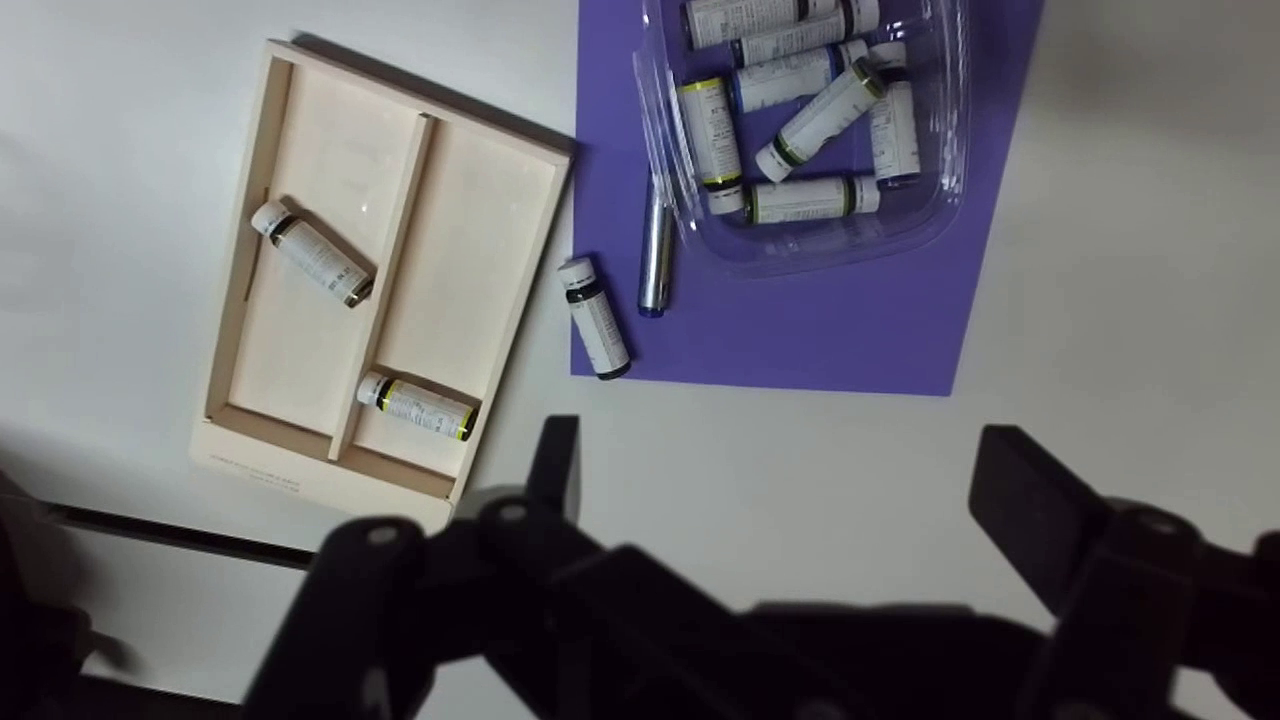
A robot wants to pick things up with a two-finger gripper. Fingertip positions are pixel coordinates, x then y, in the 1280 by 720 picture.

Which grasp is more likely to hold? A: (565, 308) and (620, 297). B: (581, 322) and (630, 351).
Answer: A

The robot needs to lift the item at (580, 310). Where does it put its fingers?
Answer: [[565, 324], [628, 303]]

